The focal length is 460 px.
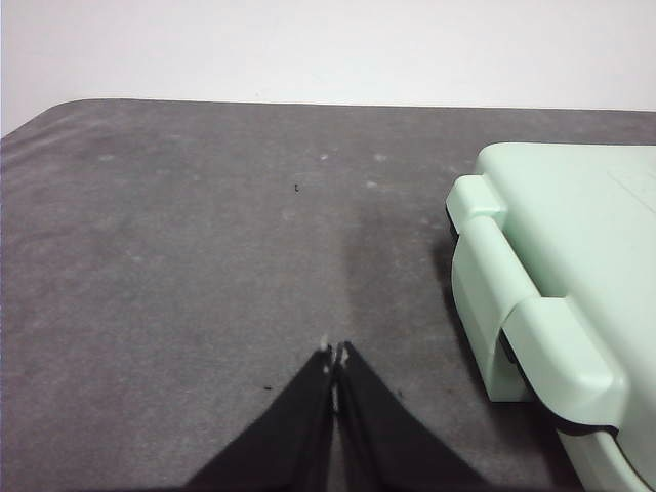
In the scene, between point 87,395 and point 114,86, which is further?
point 114,86

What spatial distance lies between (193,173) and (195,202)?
0.06m

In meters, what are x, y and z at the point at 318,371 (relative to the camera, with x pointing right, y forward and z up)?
(-0.004, 0.102, -0.027)

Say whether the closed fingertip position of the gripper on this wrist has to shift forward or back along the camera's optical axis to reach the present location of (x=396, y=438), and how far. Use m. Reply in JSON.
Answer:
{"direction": "back", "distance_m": 0.047}

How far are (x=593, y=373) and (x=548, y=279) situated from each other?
0.199 ft

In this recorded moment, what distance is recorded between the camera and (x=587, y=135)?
60.3cm

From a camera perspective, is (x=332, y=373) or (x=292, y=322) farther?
(x=292, y=322)

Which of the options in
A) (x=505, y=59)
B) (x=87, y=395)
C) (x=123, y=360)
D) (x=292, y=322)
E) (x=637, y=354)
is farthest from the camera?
(x=505, y=59)

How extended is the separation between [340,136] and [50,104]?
43.3cm

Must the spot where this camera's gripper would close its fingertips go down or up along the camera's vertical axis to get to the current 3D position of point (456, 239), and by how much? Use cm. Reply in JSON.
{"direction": "up", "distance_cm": 3.4}

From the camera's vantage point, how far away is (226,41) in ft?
2.09

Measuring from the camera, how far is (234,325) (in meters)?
0.29

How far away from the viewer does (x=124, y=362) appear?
0.27 m

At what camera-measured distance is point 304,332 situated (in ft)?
0.95

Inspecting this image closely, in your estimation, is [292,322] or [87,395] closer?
[87,395]

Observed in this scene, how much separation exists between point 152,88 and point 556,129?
1.836ft

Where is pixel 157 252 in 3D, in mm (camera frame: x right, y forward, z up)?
(-136, 356, -5)

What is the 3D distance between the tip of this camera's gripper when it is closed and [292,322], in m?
0.18

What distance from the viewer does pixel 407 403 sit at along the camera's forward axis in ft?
0.81

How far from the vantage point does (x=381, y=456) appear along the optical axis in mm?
72

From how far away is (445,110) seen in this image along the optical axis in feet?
2.24

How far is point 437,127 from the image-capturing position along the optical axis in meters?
0.61

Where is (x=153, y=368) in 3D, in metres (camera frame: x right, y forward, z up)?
(-0.103, 0.264, -0.069)

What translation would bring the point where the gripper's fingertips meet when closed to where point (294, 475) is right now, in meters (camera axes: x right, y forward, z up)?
(-0.007, -0.053, -0.005)

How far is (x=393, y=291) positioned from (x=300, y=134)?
0.32 m

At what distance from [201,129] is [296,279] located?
1.085 feet

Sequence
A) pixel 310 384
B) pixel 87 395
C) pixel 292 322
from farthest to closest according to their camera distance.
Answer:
pixel 292 322 > pixel 87 395 > pixel 310 384
